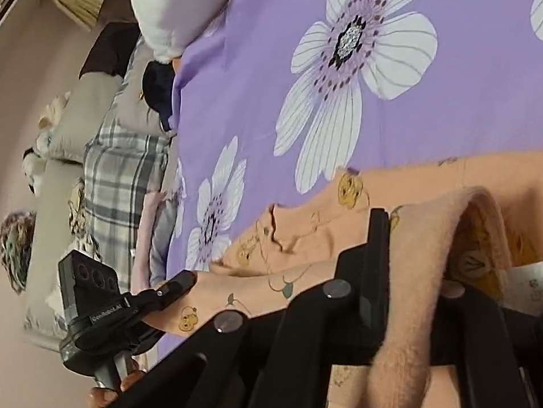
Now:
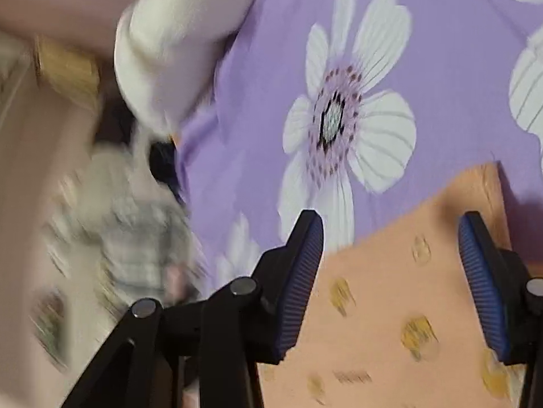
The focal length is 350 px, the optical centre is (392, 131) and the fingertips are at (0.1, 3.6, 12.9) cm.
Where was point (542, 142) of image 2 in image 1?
out of view
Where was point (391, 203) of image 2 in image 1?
[402, 105]
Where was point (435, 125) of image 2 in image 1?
[457, 39]
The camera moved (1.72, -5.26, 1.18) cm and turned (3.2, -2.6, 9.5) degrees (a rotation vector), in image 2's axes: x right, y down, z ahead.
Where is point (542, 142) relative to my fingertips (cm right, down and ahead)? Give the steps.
In image 1: out of view, so can't triangulate
Depth ≈ 14.9 cm
Right of the camera ≈ 6.8 cm
Down from the camera ≈ 0.5 cm
From the fingertips = (right, down, depth) - fingertips = (6.8, 0.5, 14.9) - (0.1, 3.6, 12.9) = (6.7, -3.1, 2.0) cm
Between the fingers? no
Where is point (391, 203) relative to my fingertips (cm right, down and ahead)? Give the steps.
In image 1: (402, 105)
Lens distortion: small
Without the rotation = (402, 105) rotated by (-3.2, 2.6, -9.5) degrees = (415, 122)
Parallax in y = 122 - 203 = -81 px
Pixels from centre = 122 - 131 = -9 px
Depth = (focal length × move down - pixels from centre × move ahead) / parallax = (350 × (-5.26) - (-9) × 1.18) / (-81) = (-1841 - (-10.62)) / (-81) = -1830.38 / (-81) = 22.6 cm
Right of the camera = (x - centre x) × depth / focal length = (391 - 392) × 22.6 / 350 = -0.1 cm
Down from the camera = (y - centre y) × depth / focal length = (203 - 131) × 22.6 / 350 = 4.6 cm
From the fingertips = (right, down, depth) - fingertips = (-0.1, 4.6, 22.6) - (0.1, 3.6, 12.9) = (-0.2, 1.0, 9.7) cm
Between the fingers? no
